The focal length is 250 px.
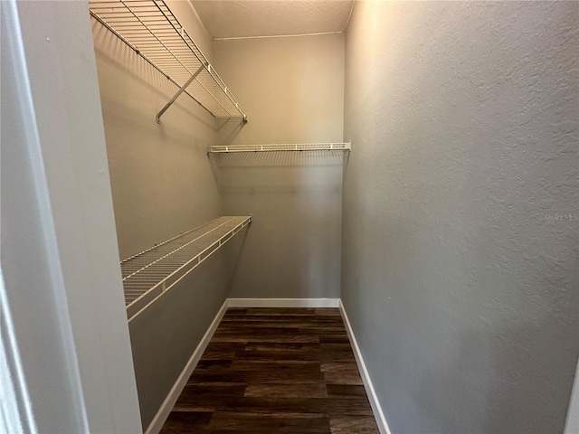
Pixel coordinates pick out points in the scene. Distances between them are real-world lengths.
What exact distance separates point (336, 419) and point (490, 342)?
44.9 inches

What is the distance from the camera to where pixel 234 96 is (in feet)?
7.08

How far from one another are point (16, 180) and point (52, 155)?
0.05 metres

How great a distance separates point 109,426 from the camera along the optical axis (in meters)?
0.41

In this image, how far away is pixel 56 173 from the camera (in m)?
0.32

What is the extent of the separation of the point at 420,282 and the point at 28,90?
38.8 inches

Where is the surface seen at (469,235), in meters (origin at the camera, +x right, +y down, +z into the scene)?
(0.43, 0.04, 0.58)

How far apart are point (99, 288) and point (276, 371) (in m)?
1.56

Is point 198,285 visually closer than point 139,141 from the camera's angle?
No

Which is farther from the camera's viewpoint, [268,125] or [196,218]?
[268,125]

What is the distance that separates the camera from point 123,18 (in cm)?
103

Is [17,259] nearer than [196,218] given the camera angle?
Yes

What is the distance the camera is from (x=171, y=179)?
1386mm

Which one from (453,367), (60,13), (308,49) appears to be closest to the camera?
(60,13)

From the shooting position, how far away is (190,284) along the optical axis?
1.62m

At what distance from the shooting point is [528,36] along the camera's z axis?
16.6 inches

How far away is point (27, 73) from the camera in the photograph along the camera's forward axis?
29 centimetres

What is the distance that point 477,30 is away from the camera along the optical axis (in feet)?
1.76

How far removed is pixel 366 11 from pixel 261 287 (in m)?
2.25

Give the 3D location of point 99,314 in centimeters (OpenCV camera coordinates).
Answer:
(-30, 15, 39)

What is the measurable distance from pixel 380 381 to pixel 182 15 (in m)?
2.37

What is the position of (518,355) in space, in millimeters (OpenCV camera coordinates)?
(426, 258, 456)

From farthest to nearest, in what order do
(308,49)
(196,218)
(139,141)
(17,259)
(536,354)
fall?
(308,49), (196,218), (139,141), (536,354), (17,259)
